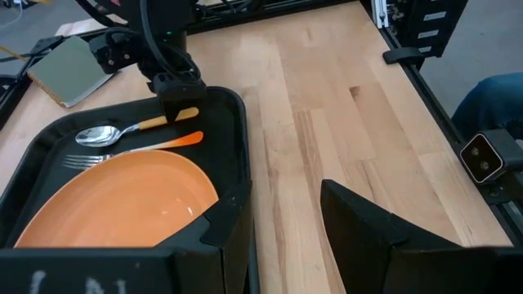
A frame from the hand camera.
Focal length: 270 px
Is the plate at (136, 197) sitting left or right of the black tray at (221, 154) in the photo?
left
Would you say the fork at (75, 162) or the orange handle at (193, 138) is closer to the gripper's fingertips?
the orange handle
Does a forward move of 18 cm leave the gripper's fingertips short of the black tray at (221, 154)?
yep
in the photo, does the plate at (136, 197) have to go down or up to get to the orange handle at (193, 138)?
up
